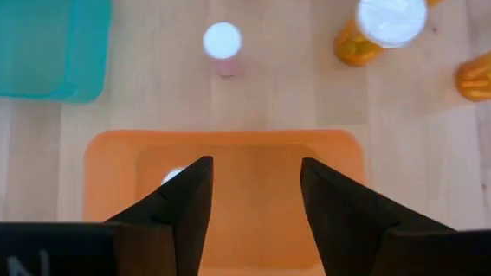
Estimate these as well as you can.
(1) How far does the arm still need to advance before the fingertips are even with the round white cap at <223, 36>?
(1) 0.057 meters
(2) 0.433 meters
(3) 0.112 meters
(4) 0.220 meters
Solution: 3
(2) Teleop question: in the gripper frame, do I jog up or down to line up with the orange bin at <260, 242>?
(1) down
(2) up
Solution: 1
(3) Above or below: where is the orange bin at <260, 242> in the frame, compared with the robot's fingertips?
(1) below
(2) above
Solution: 1
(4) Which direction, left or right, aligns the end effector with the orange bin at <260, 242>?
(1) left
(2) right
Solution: 2
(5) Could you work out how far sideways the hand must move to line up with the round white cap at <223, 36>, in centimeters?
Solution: left 1.7 centimeters
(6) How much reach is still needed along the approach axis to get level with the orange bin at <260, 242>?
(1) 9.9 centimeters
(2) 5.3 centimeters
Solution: 1
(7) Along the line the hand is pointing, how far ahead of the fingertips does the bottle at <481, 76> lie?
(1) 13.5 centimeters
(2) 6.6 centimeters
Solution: 1
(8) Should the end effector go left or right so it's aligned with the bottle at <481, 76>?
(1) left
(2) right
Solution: 2
